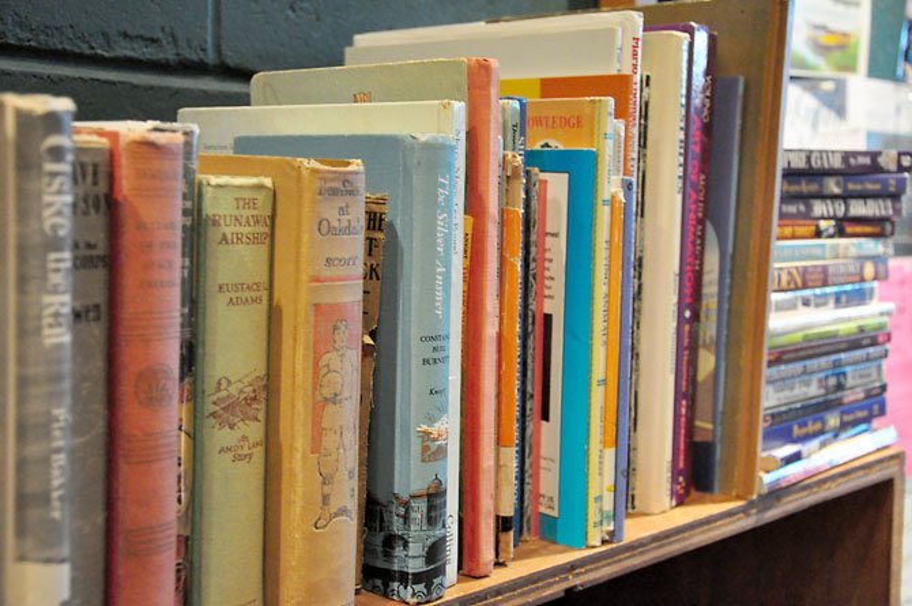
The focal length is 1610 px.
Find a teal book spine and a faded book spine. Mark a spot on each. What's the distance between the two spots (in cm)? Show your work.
Teal book spine: at (566, 341), depth ≈ 84.8 cm
Faded book spine: at (369, 349), depth ≈ 75.4 cm
Difference in the image plane ≈ 9.9 cm
Depth difference = 84.8 − 75.4 = 9.4 cm
Distance = √(difference in the image plane² + depth difference²) = √(9.9² + 9.4²) = 13.7 cm
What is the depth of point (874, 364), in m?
1.08
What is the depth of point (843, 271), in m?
1.04
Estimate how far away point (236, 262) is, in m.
0.70
